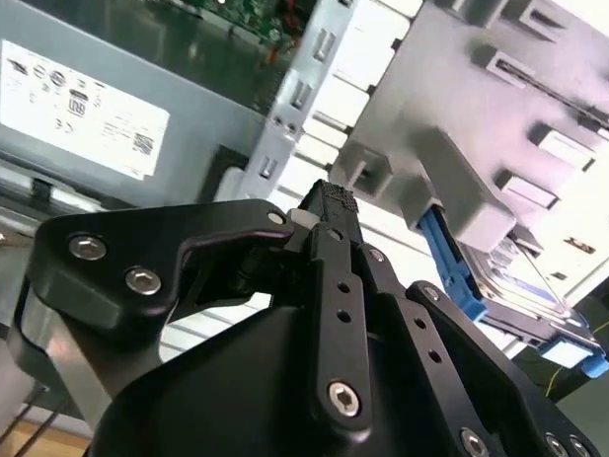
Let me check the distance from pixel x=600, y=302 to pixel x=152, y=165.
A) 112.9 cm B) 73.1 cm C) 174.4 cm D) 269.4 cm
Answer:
C
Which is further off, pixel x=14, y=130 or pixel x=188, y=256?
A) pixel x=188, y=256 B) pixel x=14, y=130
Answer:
B
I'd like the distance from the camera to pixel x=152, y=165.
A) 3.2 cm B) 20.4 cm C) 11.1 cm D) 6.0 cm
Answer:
B
